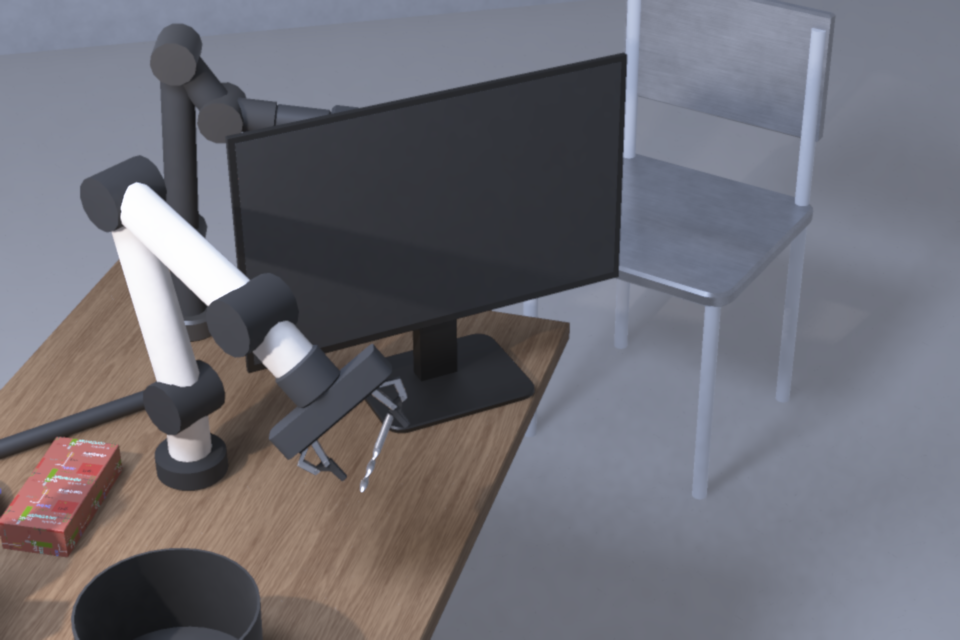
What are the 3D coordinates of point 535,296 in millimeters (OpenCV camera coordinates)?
(76, -32, 2484)

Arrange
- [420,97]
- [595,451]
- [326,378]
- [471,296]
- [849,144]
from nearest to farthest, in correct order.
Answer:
[326,378] → [420,97] → [471,296] → [595,451] → [849,144]

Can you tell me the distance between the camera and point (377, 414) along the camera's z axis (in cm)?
242.0

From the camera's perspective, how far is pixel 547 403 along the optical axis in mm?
3745

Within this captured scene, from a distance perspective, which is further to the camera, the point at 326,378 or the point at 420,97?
the point at 420,97

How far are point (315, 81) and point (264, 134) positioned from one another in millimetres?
2939

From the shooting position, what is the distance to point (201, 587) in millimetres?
2044

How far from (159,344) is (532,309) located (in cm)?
136.5

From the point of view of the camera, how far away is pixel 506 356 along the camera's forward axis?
8.308 feet

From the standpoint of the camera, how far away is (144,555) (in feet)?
6.606

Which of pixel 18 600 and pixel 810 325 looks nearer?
pixel 18 600

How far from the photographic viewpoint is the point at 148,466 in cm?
234.0

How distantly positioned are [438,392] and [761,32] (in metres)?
1.261

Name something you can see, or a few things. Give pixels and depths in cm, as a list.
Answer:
- box (60, 497): 221.9 cm

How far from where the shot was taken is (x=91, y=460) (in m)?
2.282

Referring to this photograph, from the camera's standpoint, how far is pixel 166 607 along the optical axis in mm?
2058

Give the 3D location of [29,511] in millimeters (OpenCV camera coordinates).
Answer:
(-544, 231, 2196)

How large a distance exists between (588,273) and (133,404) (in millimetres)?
641
